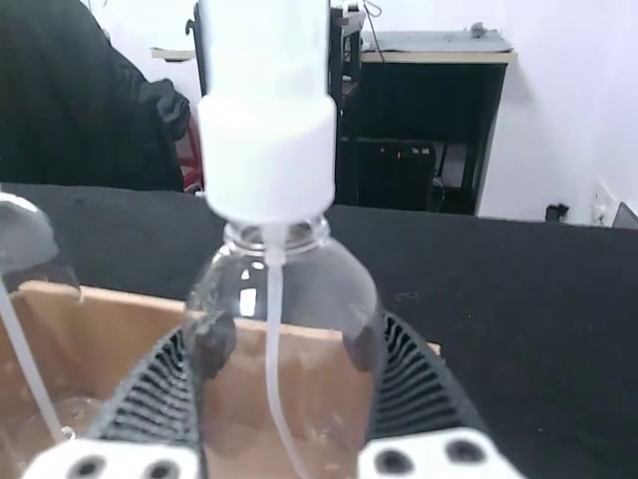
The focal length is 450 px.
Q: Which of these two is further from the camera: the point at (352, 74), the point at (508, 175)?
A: point at (508, 175)
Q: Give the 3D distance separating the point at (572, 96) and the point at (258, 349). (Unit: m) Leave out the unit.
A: 1.66
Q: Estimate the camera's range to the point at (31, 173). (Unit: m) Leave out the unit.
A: 0.71
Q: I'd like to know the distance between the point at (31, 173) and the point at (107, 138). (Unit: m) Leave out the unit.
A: 0.13
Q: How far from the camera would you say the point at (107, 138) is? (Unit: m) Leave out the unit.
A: 0.79
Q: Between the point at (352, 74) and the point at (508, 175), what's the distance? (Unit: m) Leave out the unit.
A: 0.75
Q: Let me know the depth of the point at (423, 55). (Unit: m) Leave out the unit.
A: 1.32
